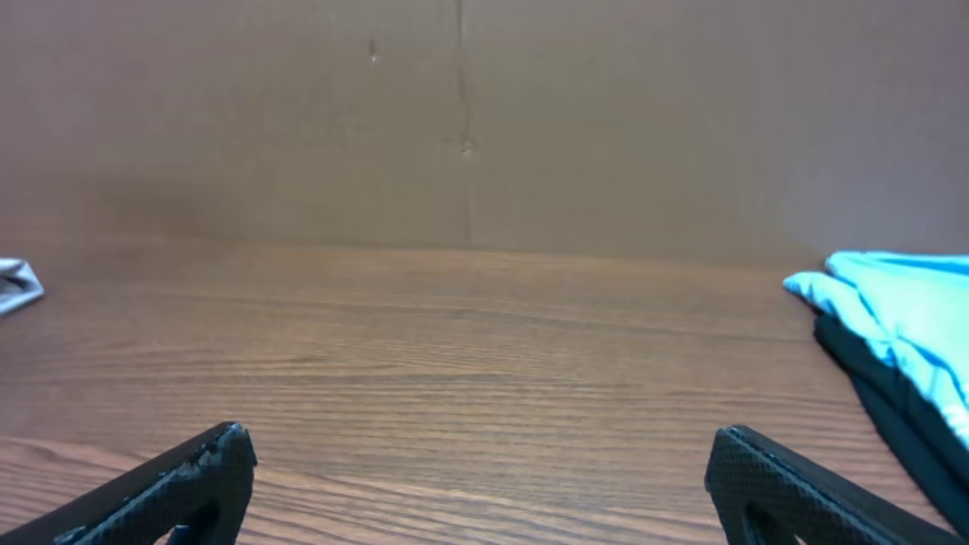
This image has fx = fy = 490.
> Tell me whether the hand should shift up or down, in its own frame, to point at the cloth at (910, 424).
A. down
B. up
A
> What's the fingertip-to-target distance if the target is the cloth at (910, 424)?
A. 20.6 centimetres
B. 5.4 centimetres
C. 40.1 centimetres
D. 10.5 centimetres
C
